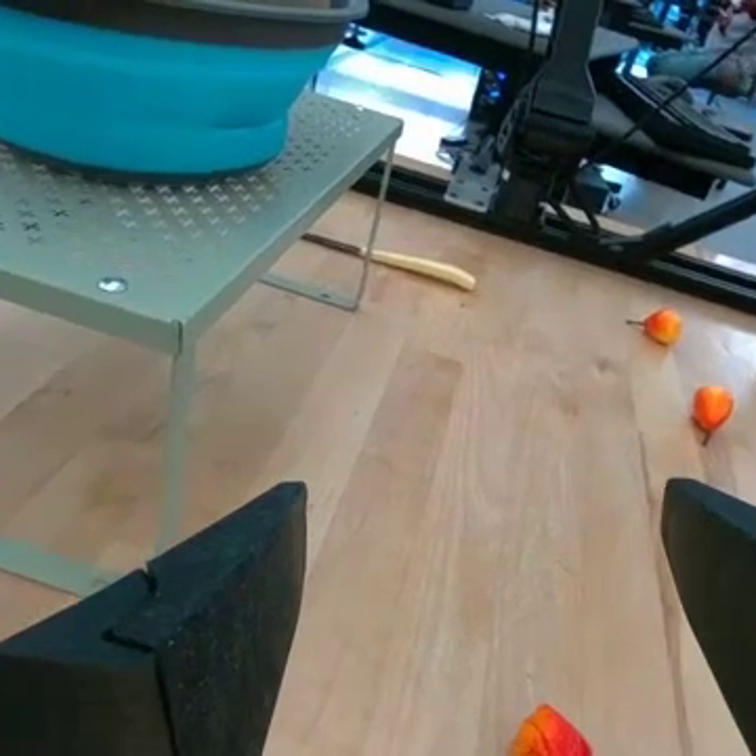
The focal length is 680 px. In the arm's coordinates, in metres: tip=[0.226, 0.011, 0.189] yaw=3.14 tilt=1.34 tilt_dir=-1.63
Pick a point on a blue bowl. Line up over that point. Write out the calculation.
Blue bowl: pixel (116, 101)
Going straight down, the gripper lands: below the picture
Gap right in the picture ≈ -0.124 m
Gap up in the picture ≈ 0.182 m
Picture right, in the arm's axes = (cos(yaw), sin(yaw)) = (cos(3.14), sin(3.14)) = (-1.000, 0.002)
Picture up, in the arm's axes = (-sin(yaw), cos(yaw)) = (-0.002, -1.000)
Move = gap right × picture right + gap up × picture up = -0.124 × (-1.000, 0.002) + 0.182 × (-0.002, -1.000) = (0.124, -0.182) m
Goal = tip + move = (0.226, 0.011) + (0.124, -0.182) = (0.350, -0.171) m
Length of the move = √(0.124² + (-0.182)²) = 0.220 m
Already lined up (within 0.02 m)? 0.220 ≥ 0.02, so no
